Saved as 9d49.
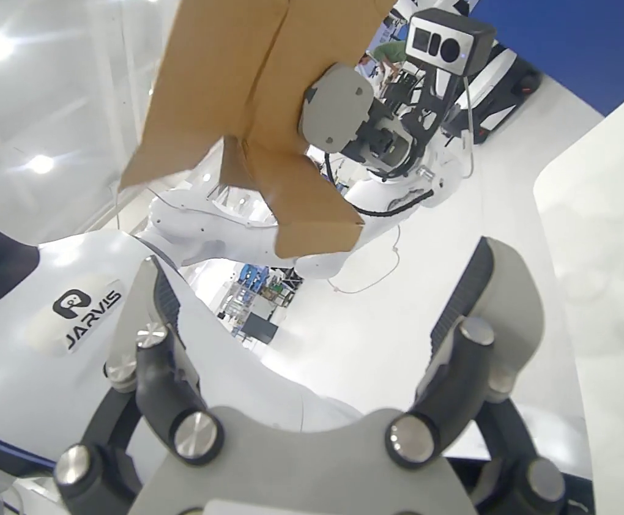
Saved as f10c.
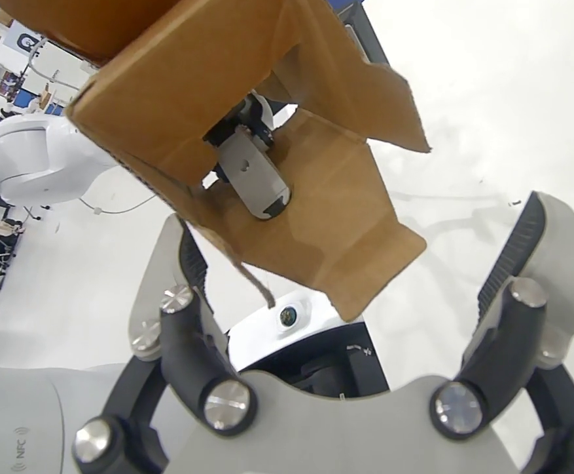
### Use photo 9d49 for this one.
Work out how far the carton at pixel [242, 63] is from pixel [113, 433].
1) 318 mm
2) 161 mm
2

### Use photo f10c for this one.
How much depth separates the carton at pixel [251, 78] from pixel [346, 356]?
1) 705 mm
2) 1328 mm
1

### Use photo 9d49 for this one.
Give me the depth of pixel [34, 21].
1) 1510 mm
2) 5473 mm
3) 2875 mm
3

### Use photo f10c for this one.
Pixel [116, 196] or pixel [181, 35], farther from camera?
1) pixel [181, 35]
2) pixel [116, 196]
2

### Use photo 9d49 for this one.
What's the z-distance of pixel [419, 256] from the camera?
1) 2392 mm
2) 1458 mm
1

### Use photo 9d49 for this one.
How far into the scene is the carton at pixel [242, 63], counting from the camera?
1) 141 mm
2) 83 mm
1

